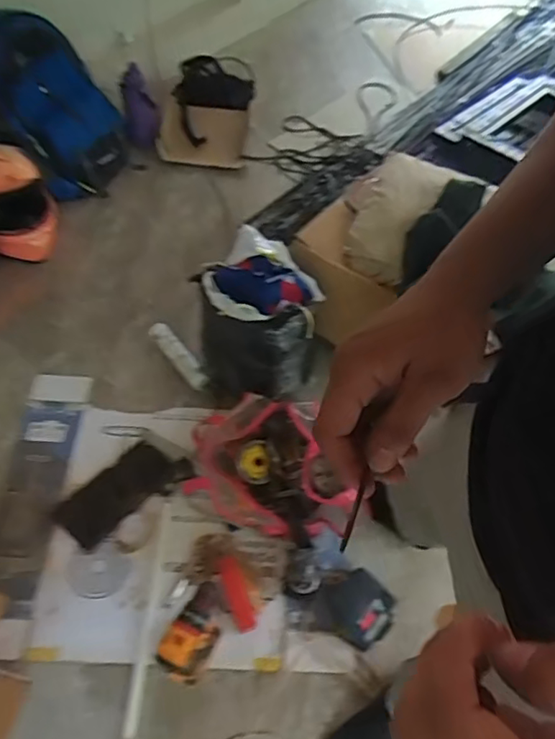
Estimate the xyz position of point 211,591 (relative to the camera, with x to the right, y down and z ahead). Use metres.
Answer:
(-0.117, 0.392, 1.002)

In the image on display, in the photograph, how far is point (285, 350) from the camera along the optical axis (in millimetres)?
1293

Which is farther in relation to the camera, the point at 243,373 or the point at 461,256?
the point at 243,373

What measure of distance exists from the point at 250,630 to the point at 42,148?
151.6 cm

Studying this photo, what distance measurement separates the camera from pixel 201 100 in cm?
210.2

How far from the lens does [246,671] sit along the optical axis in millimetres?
1124

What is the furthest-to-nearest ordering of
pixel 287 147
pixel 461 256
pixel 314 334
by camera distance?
pixel 287 147 > pixel 314 334 > pixel 461 256

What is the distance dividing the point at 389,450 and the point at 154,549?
3.419 ft

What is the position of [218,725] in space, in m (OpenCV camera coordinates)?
(-0.112, 0.676, 1.071)

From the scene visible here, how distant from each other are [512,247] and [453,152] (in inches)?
69.84

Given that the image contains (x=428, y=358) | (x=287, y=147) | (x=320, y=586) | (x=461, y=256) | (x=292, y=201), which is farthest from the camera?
(x=287, y=147)

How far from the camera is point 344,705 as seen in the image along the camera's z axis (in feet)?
3.557

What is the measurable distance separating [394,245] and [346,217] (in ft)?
0.454

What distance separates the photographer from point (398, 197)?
140.4 cm

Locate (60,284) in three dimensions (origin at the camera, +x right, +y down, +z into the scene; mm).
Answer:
(-659, -257, 1754)

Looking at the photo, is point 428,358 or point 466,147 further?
point 466,147

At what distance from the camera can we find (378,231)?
1.387 meters

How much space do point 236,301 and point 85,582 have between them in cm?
67.6

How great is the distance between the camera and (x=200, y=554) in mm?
1247

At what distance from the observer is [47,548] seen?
4.067 feet

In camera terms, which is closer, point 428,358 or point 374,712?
point 428,358

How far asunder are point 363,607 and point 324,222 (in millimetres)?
892

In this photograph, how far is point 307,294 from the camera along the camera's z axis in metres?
1.275
